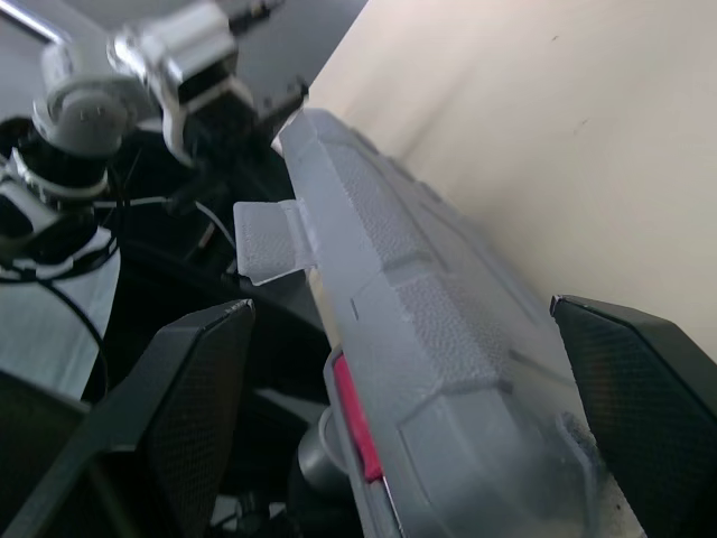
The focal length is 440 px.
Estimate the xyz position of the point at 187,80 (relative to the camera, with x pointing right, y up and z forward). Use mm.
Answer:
(-89, 97, 224)

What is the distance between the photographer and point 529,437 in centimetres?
8.2

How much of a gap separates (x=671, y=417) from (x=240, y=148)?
0.787 ft

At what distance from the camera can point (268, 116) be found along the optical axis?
0.257m

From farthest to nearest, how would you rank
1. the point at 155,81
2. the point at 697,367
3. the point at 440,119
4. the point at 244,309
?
the point at 440,119 > the point at 155,81 > the point at 244,309 > the point at 697,367

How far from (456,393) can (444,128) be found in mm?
320

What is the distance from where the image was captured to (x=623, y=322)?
75 mm

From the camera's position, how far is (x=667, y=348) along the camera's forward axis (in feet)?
0.222

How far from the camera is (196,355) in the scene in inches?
2.79

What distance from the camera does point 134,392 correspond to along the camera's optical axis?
62 millimetres

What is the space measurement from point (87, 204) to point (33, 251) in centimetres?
5.3

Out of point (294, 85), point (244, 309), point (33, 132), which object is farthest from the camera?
point (33, 132)

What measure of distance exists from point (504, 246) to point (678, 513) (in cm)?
20.0

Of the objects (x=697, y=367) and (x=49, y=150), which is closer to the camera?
(x=697, y=367)

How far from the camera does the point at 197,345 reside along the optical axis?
72 millimetres

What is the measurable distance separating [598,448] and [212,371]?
72 millimetres

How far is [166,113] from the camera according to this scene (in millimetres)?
245

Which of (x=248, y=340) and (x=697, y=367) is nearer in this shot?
(x=697, y=367)

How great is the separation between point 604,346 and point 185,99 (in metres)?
0.233

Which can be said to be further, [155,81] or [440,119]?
[440,119]

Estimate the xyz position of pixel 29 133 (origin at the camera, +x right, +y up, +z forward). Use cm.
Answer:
(-23.1, 9.5, 30.4)

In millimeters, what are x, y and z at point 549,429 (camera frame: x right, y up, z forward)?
(37, -31, 86)

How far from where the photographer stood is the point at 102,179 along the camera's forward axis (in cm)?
34.5
